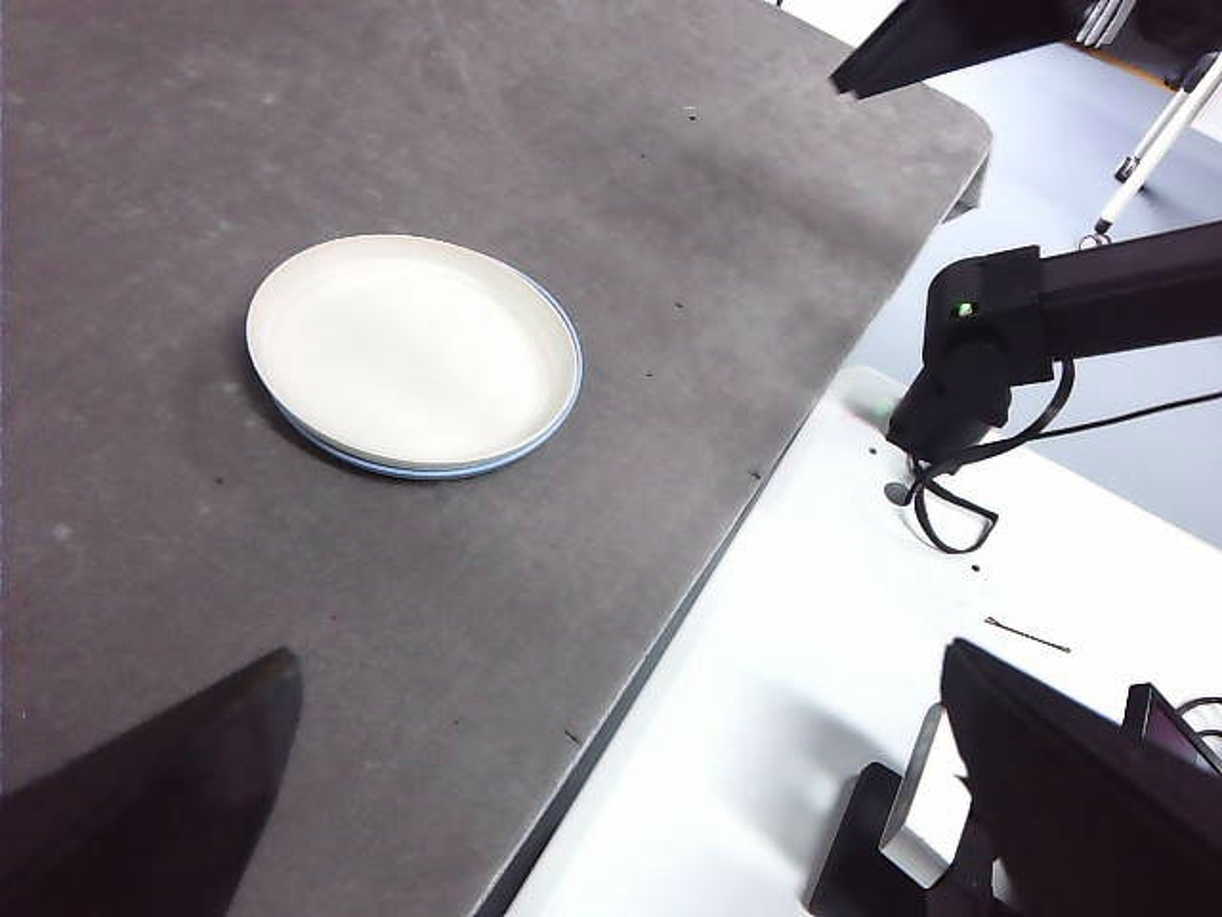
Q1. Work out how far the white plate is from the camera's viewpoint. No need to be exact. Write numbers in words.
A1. Five hundred seventy-five millimetres.

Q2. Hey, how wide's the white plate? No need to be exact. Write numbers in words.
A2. Two hundred five millimetres.

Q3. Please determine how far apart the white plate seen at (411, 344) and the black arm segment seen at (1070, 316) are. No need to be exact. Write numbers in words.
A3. Four hundred five millimetres.

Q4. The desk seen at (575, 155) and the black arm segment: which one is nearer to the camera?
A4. The black arm segment.

